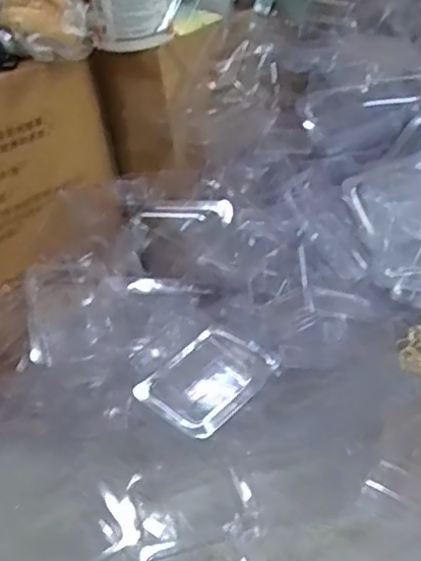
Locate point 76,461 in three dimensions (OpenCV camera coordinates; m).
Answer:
(-0.107, 0.146, 0.499)

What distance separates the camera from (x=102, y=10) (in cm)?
57.6

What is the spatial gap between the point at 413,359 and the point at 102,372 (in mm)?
249

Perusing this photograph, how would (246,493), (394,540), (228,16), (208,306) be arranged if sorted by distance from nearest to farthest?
1. (394,540)
2. (246,493)
3. (208,306)
4. (228,16)

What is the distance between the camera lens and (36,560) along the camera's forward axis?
44.5 cm

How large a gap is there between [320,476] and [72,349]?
8.87 inches

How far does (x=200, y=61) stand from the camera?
635 millimetres

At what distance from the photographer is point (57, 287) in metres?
0.531

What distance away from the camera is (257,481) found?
18.92 inches

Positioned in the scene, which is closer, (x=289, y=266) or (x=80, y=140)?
(x=289, y=266)

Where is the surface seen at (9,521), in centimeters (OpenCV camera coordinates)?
(-15.3, 18.4, 47.1)

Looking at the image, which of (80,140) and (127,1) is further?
(80,140)

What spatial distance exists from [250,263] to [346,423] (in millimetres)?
151

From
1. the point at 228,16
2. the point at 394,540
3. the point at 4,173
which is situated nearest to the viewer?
the point at 394,540

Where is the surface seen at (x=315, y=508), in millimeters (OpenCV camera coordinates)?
(77, 168, 457)

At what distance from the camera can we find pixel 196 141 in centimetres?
62.0

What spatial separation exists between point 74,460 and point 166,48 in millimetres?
380

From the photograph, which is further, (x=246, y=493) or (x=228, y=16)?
(x=228, y=16)

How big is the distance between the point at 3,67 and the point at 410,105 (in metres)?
0.356

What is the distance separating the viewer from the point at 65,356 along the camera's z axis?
0.522m

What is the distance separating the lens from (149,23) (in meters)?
0.579

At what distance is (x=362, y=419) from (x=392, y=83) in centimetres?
29.7

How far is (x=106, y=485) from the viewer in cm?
47.9
